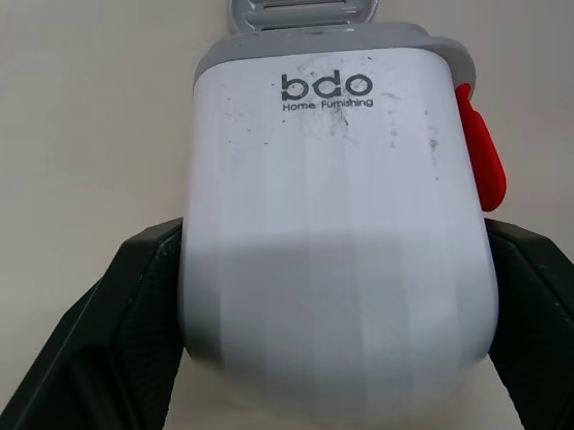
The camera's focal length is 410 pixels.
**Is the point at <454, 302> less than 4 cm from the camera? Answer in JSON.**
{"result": false}

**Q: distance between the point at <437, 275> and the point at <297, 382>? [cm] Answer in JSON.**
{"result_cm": 2.9}

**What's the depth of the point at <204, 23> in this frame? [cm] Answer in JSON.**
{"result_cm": 14.9}

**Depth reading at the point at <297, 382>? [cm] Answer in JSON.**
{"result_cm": 6.8}

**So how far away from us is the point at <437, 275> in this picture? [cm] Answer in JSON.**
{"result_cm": 6.8}

